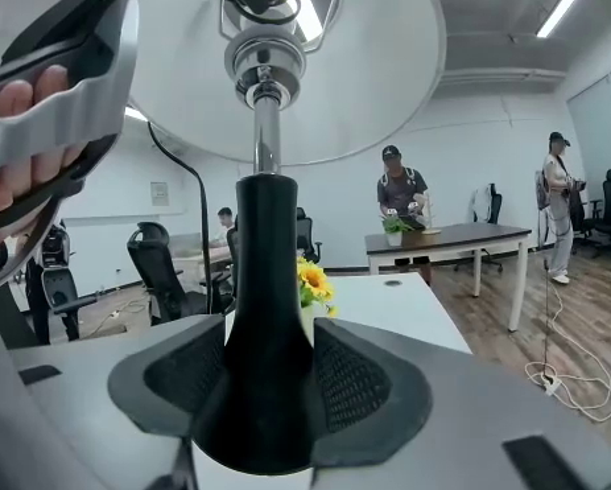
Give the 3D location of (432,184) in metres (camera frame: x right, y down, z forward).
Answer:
(1.971, -0.870, 2.832)

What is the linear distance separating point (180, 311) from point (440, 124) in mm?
4003

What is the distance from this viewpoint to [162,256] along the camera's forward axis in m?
0.986

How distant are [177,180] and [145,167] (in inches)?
37.66

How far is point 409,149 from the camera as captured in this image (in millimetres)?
2847

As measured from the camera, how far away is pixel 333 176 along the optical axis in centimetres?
331.3

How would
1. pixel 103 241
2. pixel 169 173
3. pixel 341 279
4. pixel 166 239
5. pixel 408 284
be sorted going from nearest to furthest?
pixel 408 284, pixel 341 279, pixel 166 239, pixel 103 241, pixel 169 173

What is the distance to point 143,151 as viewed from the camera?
3347 mm

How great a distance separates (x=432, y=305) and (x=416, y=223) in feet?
4.806

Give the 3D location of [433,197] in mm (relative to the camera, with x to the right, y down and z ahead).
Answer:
(1984, -672, 2861)

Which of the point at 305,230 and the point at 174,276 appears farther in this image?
the point at 305,230

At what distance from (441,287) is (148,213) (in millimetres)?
5510

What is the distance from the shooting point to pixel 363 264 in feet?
11.117

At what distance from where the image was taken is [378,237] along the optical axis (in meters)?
1.911

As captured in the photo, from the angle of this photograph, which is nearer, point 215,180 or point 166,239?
point 166,239

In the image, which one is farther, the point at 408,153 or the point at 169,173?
the point at 169,173

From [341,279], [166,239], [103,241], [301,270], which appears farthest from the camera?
[103,241]

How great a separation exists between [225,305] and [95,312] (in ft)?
8.614

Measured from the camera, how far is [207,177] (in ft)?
13.754

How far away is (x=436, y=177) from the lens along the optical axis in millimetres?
2793

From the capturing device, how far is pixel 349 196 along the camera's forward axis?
10.800ft

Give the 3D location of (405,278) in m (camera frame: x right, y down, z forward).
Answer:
(0.391, 0.132, 0.770)

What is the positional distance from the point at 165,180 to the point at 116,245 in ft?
6.552
